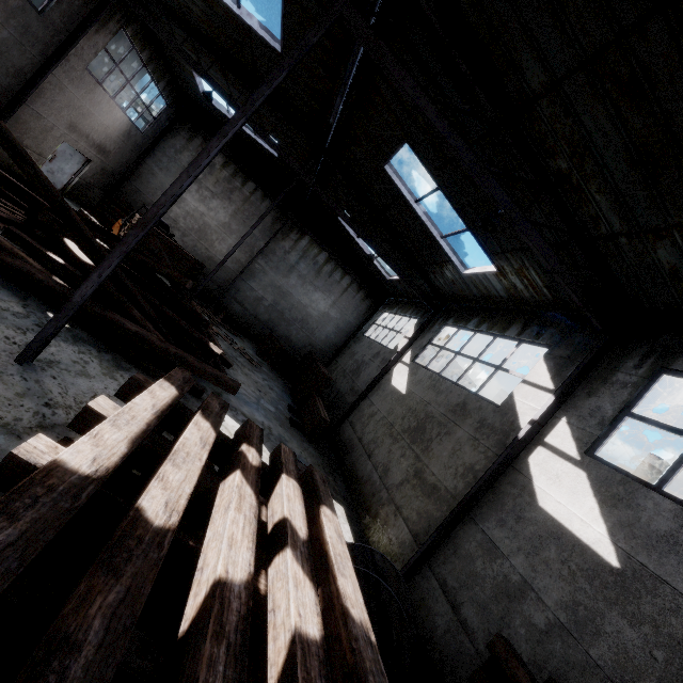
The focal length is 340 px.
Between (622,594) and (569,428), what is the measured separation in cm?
282

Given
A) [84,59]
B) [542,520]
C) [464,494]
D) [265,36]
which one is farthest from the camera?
[84,59]

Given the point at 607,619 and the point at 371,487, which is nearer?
the point at 607,619

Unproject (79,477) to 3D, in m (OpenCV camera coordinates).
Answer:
(-1.30, 0.67, 1.69)

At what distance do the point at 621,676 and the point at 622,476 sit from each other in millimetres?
2559

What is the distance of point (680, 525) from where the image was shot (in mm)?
4543

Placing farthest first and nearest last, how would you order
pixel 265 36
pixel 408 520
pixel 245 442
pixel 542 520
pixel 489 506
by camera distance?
1. pixel 265 36
2. pixel 408 520
3. pixel 489 506
4. pixel 542 520
5. pixel 245 442

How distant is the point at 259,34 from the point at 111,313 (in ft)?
28.5

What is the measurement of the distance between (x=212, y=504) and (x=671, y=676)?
5.36 meters

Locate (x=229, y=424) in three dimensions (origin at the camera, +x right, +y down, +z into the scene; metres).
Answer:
(-2.86, 2.12, 8.75)

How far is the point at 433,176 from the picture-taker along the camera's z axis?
359 inches

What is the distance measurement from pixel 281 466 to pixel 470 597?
490 centimetres

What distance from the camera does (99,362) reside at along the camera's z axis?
6.73 metres

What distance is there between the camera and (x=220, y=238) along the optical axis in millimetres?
20344

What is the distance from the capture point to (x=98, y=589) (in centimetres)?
134

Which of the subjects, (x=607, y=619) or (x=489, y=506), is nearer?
(x=607, y=619)

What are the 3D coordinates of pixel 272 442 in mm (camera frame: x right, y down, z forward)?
(-1983, 2905, 9836)

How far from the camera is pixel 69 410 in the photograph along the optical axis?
507cm

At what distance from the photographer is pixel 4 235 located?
722cm

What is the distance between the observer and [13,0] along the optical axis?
918 cm

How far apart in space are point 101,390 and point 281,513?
493cm

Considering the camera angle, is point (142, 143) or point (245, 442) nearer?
point (245, 442)

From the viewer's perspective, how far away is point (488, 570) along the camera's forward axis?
604 cm
